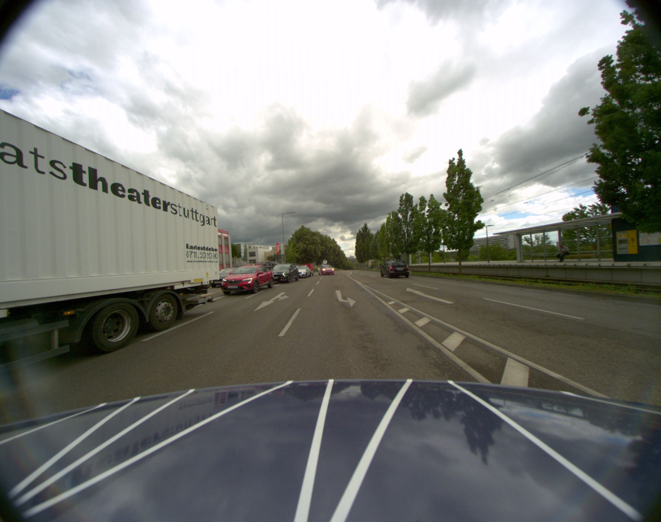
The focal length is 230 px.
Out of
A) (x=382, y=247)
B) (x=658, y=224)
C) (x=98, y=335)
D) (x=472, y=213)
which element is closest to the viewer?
(x=98, y=335)

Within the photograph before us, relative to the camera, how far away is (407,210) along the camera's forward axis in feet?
92.3

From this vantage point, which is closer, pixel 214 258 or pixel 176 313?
pixel 176 313

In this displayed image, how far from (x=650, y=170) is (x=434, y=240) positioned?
15234 millimetres

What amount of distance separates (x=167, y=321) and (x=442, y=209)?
1945 centimetres

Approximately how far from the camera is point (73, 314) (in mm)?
4115

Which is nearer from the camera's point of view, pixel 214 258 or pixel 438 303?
pixel 214 258

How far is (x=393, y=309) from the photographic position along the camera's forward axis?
802 cm

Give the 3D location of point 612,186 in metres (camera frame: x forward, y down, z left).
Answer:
(8.20, -2.72, -9.93)

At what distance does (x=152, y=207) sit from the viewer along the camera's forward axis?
544 cm

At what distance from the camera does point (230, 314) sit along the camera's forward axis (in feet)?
26.4

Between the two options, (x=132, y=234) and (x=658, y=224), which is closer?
(x=132, y=234)

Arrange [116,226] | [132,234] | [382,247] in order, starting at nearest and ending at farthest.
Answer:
[116,226], [132,234], [382,247]

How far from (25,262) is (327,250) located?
66.5 meters

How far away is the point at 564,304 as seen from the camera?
7605mm

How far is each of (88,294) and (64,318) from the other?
2.04ft

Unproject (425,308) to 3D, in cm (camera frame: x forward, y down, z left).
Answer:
(807, 154, -326)

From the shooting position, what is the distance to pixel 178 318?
21.1ft

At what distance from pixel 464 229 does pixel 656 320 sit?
39.3 feet

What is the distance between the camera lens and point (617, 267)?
1218 centimetres

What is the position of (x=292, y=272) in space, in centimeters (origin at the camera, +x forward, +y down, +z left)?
(1994, 78, 340)

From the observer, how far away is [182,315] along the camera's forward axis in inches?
266

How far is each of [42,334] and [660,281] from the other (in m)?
21.9
